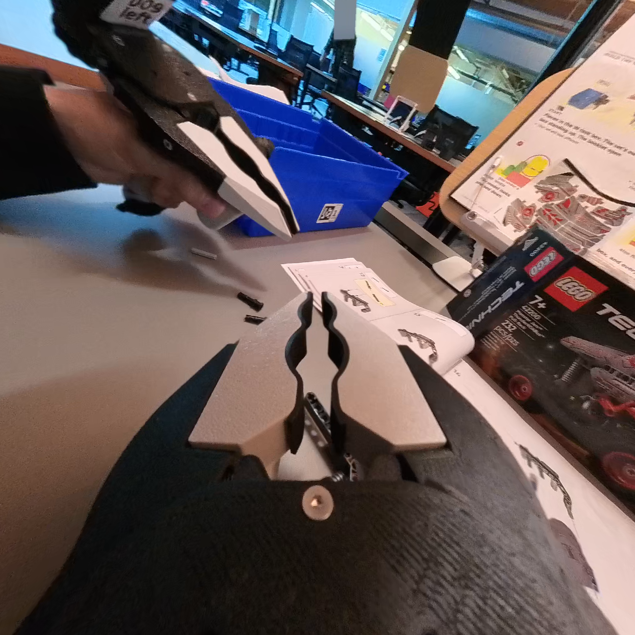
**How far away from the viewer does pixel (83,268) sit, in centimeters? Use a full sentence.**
Seen from the camera, pixel (83,268) lies at a depth of 19.7 centimeters.

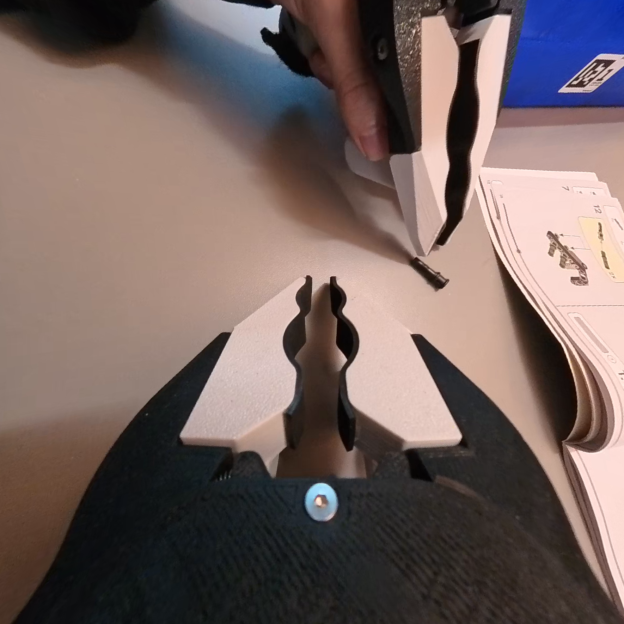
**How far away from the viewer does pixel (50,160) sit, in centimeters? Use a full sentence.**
Seen from the camera, pixel (50,160) lies at a depth of 14.5 centimeters.

